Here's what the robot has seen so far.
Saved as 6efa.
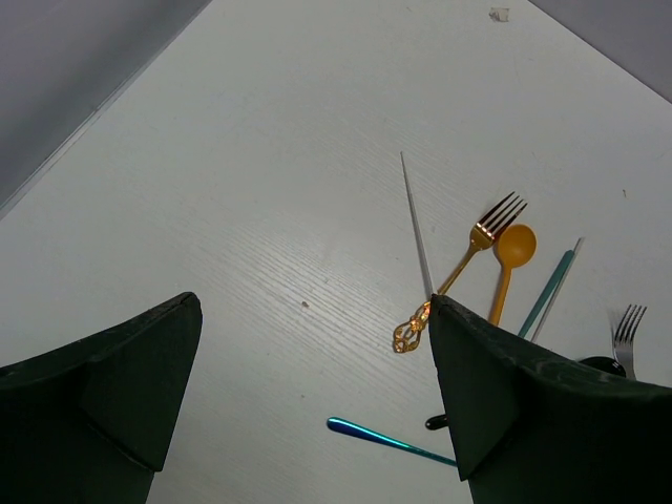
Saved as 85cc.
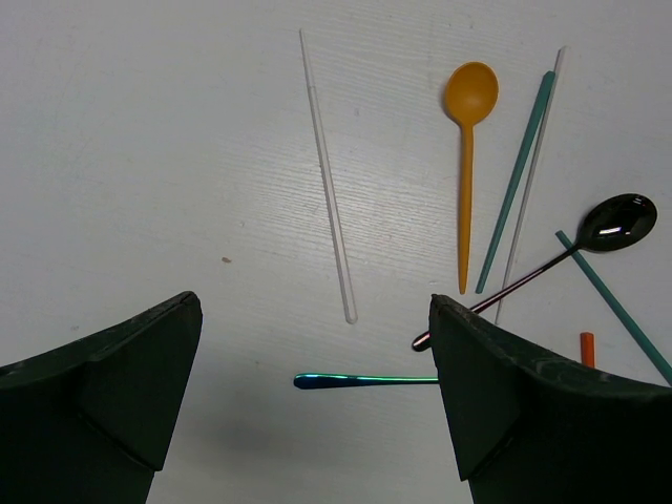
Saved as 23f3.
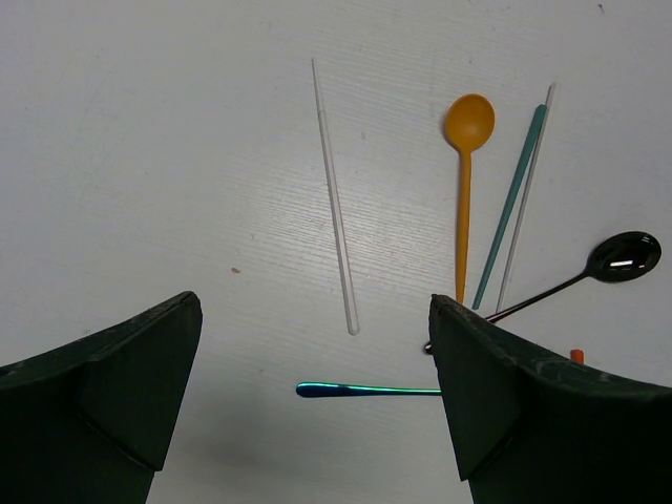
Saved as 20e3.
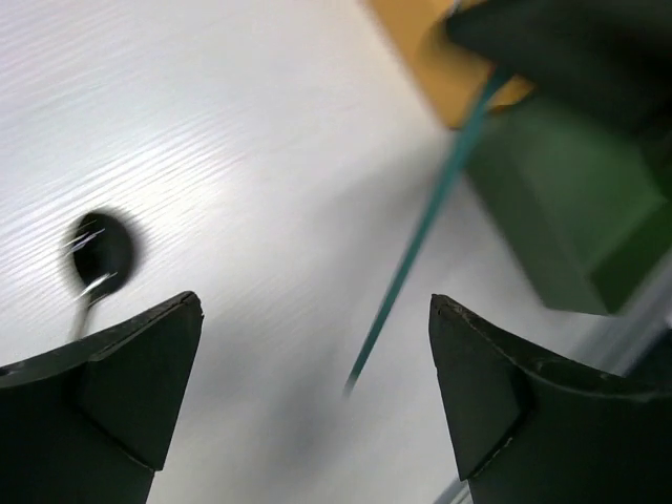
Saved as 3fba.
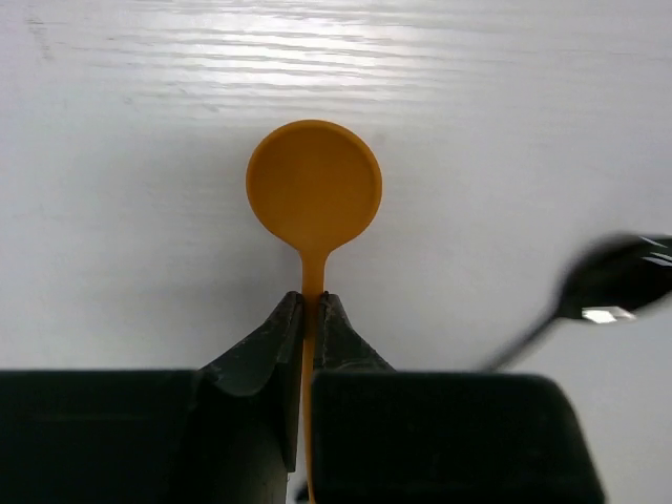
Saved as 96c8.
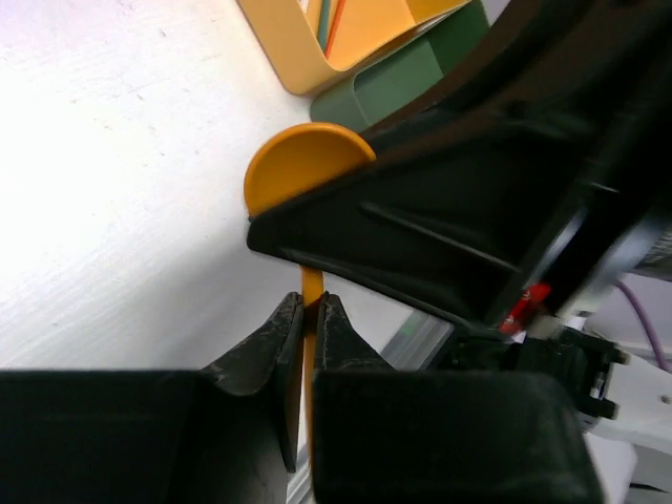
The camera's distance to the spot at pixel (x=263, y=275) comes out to 32.2 centimeters.
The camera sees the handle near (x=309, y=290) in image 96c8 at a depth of 13.7 centimeters.
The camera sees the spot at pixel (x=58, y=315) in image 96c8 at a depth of 23.9 centimeters.
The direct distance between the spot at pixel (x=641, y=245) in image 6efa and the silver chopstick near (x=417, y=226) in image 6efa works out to 27.9 centimeters.
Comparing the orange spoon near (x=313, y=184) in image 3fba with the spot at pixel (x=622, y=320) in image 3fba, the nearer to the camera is the orange spoon near (x=313, y=184) in image 3fba.
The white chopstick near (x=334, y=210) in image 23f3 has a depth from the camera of 33.2 centimeters.
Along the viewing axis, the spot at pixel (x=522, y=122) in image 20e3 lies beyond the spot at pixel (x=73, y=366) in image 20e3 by 28.4 centimeters.
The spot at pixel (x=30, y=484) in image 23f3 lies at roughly 7.0 centimeters from the camera.
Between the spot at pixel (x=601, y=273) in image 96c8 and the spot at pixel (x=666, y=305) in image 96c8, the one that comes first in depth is the spot at pixel (x=601, y=273) in image 96c8.
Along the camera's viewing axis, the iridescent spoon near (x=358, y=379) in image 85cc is 30.8 centimeters out.
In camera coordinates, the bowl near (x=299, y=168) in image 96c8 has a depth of 12.4 centimeters.
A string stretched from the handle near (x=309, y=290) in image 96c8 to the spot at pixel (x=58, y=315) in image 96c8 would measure 18.5 centimeters.
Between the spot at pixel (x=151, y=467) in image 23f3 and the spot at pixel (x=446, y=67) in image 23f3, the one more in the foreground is the spot at pixel (x=151, y=467) in image 23f3.
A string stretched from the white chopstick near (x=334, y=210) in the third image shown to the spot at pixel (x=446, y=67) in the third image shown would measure 16.4 centimeters.
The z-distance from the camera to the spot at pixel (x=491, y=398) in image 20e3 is 9.1 centimeters.
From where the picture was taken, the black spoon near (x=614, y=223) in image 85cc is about 30.6 centimeters away.
